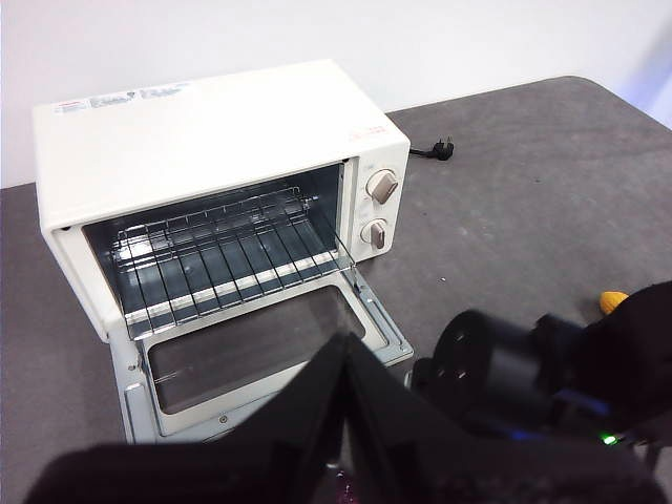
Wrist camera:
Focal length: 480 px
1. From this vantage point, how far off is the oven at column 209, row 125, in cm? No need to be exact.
Somewhere near 51 cm.
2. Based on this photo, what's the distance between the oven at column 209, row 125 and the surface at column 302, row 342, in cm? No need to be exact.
Roughly 27 cm in a straight line.
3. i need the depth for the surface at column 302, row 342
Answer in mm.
Roughly 570 mm.
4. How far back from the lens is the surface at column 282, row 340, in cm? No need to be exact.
I'd say 57 cm.
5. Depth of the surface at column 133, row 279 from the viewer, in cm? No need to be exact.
Around 56 cm.
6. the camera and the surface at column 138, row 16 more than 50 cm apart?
yes
